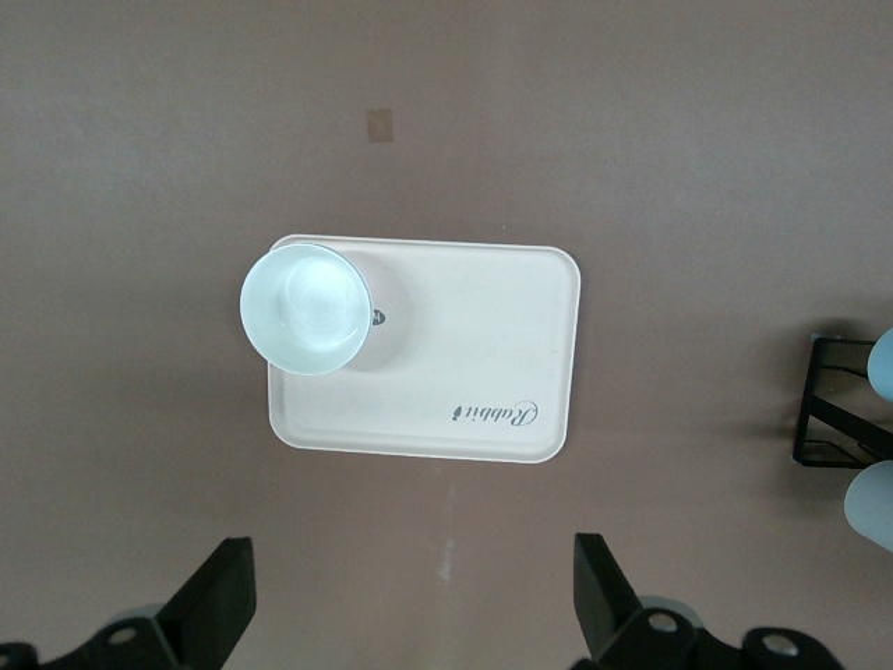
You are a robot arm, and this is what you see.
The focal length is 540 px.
Query: Before grasping, the arm should get the bowl at (304, 306) into the image centre. Should the camera yaw right or left?
Result: left
Query: Would the bowl at (304, 306) get closer to the centre if the camera's view shifted left?
Result: yes
